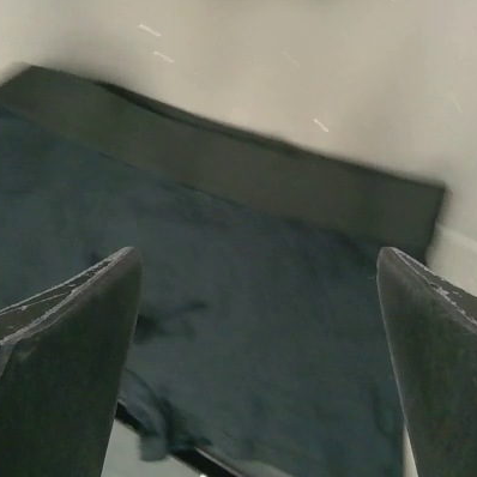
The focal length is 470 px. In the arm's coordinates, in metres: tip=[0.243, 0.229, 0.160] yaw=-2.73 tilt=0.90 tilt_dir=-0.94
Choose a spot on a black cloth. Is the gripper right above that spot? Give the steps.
Black cloth: pixel (259, 360)
Going straight down, the gripper lands at: (323, 226)
Offset right in the picture ≈ -0.043 m
Offset up in the picture ≈ -0.089 m
Picture right, in the arm's axes = (cos(yaw), sin(yaw)) = (cos(-2.73), sin(-2.73)) = (-0.916, -0.400)
Picture up, in the arm's axes = (-sin(yaw), cos(yaw)) = (0.400, -0.916)
Move = offset right × picture right + offset up × picture up = -0.043 × (-0.916, -0.400) + (-0.089) × (0.400, -0.916) = (0.004, 0.099) m
New position = tip + move = (0.243, 0.229) + (0.004, 0.099) = (0.247, 0.328) m
Distance to move = √(0.004² + 0.099²) = 0.099 m
Lined up (within 0.02 m)? 0.099 ≥ 0.02, so no
